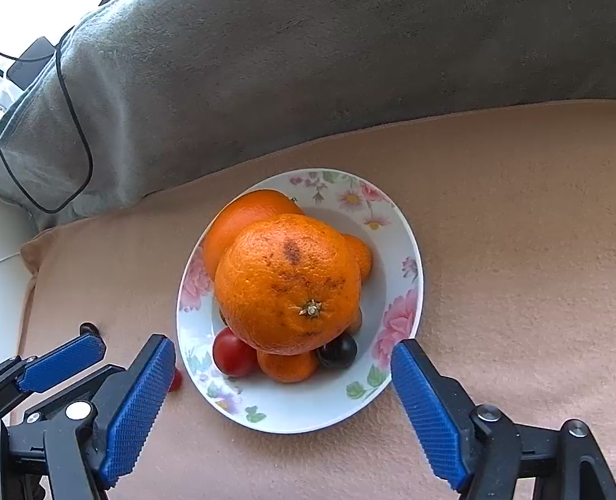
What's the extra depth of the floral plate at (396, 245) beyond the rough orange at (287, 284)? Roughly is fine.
The floral plate at (396, 245) is farther by 0.05 m.
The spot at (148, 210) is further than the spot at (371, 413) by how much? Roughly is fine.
Roughly 0.17 m farther from the camera.
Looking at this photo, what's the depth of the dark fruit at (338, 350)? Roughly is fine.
Roughly 0.19 m from the viewpoint.
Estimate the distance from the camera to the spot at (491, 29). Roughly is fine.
I'd say 0.15 m.
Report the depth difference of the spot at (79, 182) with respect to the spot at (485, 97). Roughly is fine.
The spot at (79, 182) is 0.11 m farther back.
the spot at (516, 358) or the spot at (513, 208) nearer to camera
It's the spot at (516, 358).
